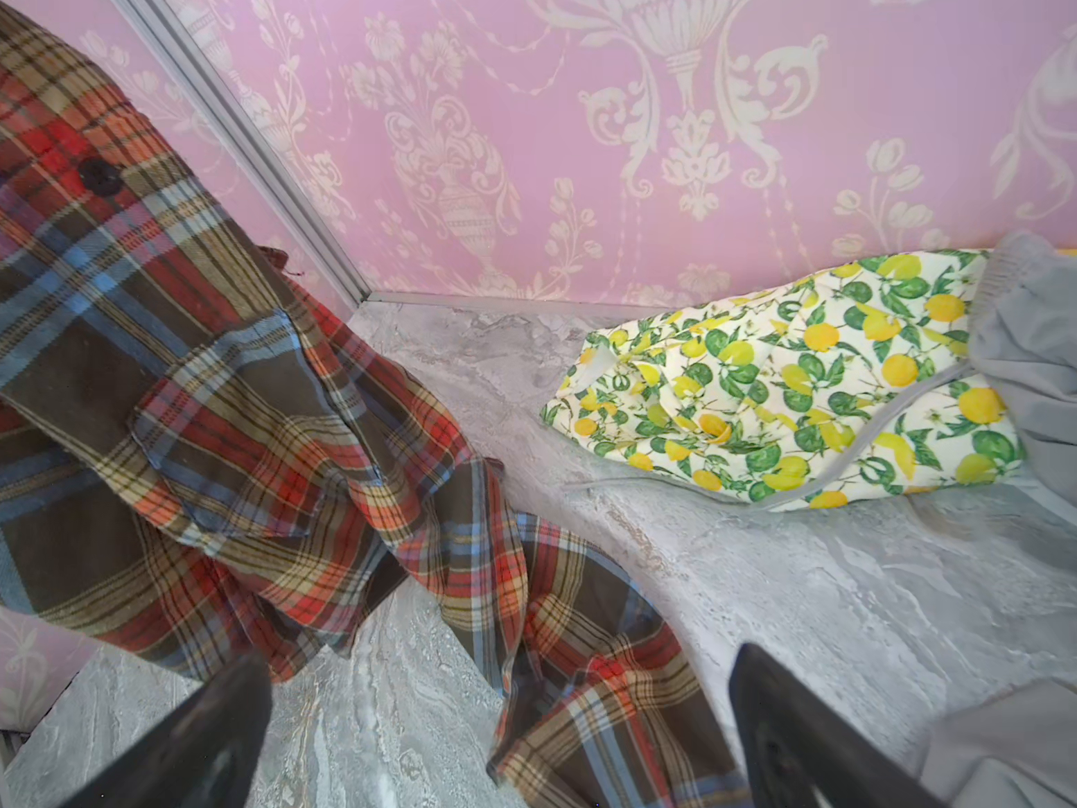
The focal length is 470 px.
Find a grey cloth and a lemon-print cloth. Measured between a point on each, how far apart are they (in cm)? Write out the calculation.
Grey cloth: at (1035, 763), depth ≈ 22.1 cm
Lemon-print cloth: at (804, 393), depth ≈ 34.3 cm
Offset across the image ≈ 17.0 cm
Depth offset = 34.3 − 22.1 = 12.2 cm
Total distance = √(offset across the image² + depth offset²) = √(17.0² + 12.2²) = 20.9 cm
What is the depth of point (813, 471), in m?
0.321
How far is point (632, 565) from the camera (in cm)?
37.6
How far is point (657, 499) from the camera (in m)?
0.399
